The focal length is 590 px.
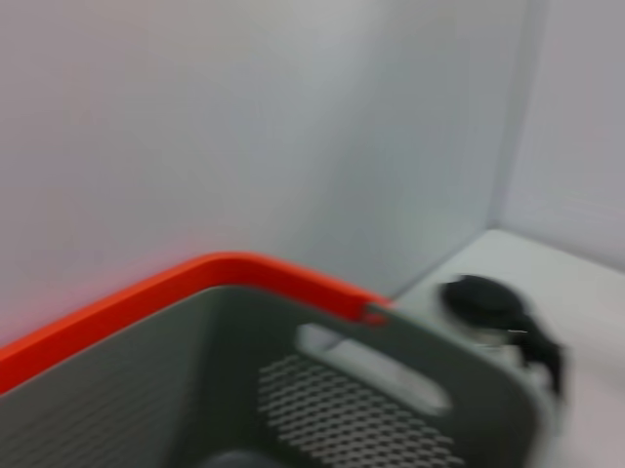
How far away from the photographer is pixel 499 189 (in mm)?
890

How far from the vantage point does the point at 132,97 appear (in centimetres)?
34.4

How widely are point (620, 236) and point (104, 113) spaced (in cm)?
75.3

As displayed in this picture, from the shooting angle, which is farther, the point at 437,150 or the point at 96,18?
the point at 437,150

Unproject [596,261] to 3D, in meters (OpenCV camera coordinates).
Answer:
(0.413, 0.035, 0.855)

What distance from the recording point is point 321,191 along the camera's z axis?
52.5 centimetres

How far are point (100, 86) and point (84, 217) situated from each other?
7.6cm

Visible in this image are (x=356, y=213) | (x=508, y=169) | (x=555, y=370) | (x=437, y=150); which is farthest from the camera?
(x=508, y=169)

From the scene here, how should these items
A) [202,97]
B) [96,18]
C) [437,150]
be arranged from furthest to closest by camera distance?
[437,150] > [202,97] > [96,18]

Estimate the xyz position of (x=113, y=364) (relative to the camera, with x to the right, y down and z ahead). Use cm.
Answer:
(-12.1, 8.0, 37.8)

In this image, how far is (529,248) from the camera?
87.0 cm

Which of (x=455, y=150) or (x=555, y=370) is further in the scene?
(x=455, y=150)

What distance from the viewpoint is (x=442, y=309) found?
559 millimetres

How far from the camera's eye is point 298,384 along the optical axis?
45.6 cm

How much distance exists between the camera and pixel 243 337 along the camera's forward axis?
456 millimetres

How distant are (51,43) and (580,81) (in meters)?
0.70

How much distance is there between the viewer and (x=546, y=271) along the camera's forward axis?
2.670 ft

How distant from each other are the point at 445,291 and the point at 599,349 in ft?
0.77

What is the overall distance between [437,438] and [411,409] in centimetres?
2.4

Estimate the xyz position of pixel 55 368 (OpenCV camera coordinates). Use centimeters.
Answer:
(-14.4, 7.5, 34.4)

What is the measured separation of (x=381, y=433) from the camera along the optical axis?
427 mm

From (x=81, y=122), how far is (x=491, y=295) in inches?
14.69

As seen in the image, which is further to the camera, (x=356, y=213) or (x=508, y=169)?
(x=508, y=169)
